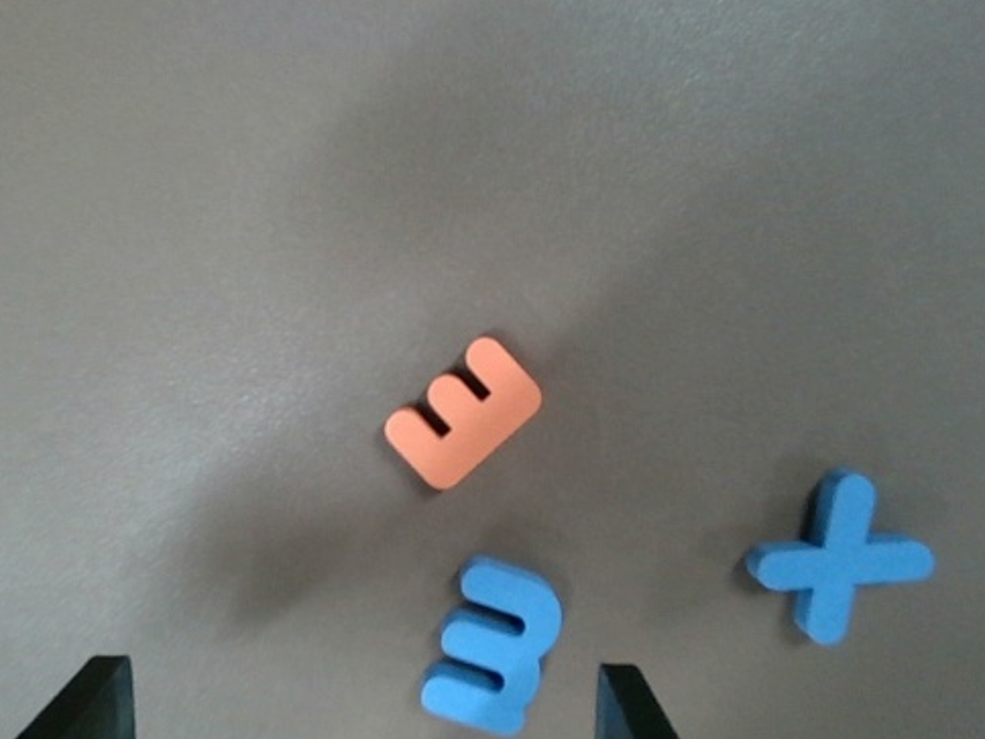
<question>For the gripper to line up with the orange letter, what vertical move in the gripper's own frame is needed, in cm?</question>
<answer>Should be 5.7 cm up.</answer>
<question>Which direction and how far sideways to align the fingertips with the orange letter, in cm?</question>
<answer>Best guess: 2.4 cm to the right.</answer>
<question>How far ahead, along the approach direction, is the orange letter from the gripper fingers, in cm?</question>
<answer>Around 1.2 cm forward.</answer>
